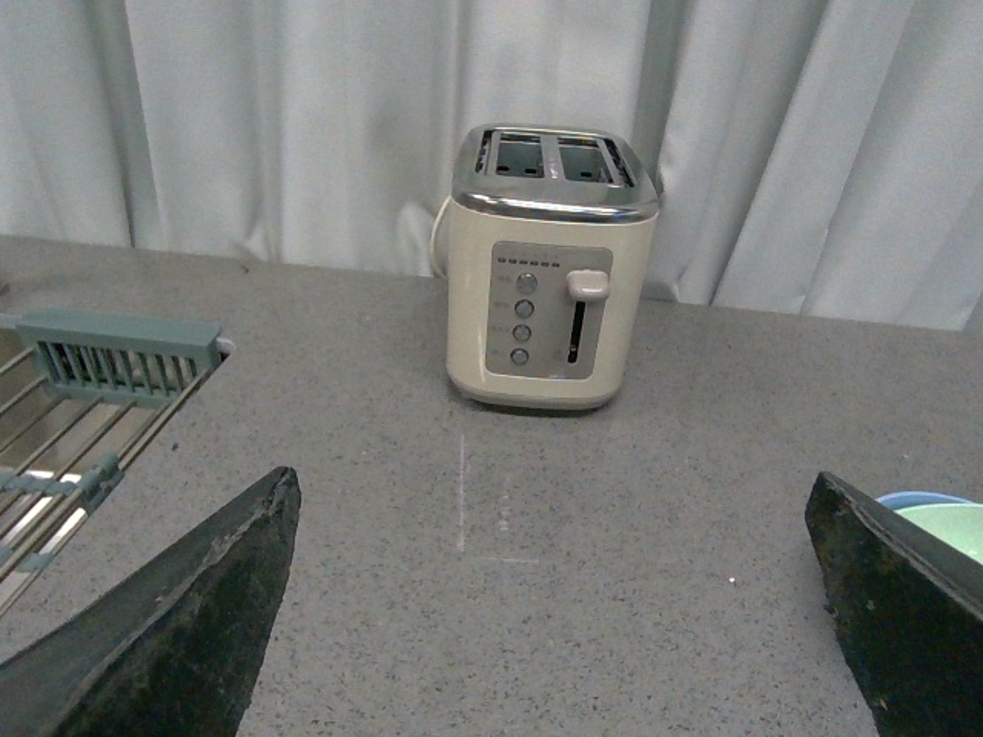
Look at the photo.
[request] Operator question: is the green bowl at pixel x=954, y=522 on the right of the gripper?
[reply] yes
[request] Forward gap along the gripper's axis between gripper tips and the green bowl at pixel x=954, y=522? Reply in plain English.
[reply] Measured along the approach axis, the fingertips are short of the green bowl at pixel x=954, y=522 by 194mm.
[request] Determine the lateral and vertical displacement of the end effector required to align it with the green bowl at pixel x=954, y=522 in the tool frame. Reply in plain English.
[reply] The in-plane displacement from the gripper axis to the green bowl at pixel x=954, y=522 amounts to 270mm right and 192mm down.
